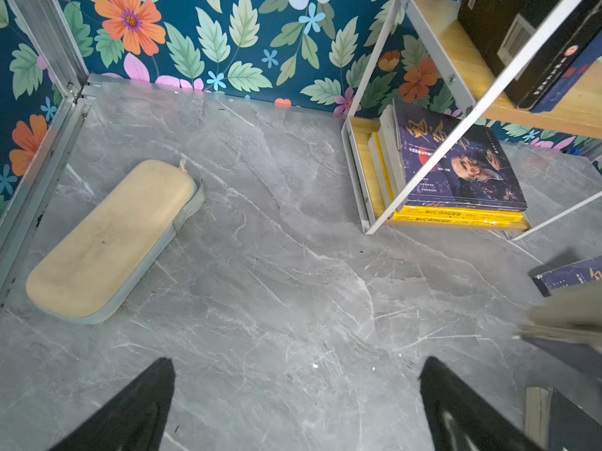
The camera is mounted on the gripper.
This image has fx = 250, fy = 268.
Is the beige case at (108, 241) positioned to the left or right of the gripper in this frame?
My answer: left.
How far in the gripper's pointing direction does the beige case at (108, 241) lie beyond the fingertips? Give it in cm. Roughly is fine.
Still 15 centimeters.
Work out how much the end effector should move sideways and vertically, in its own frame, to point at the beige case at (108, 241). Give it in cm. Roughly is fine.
Move 18 centimeters to the left and 3 centimeters down.
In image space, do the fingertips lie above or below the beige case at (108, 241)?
In the shot, the fingertips are below the beige case at (108, 241).
